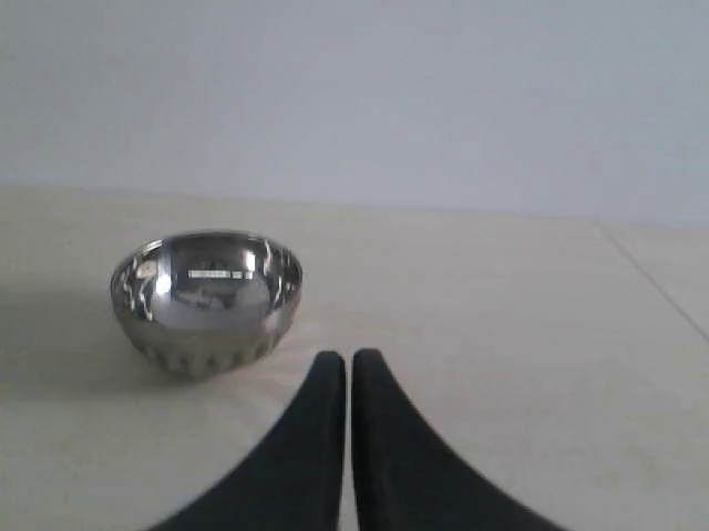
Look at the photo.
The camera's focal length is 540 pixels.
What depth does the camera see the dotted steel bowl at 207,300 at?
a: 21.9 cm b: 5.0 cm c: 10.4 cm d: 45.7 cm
d: 45.7 cm
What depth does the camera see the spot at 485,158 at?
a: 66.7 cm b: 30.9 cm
a: 66.7 cm
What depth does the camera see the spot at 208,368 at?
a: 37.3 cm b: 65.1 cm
a: 37.3 cm
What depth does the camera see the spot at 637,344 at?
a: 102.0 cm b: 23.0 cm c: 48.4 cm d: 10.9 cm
c: 48.4 cm
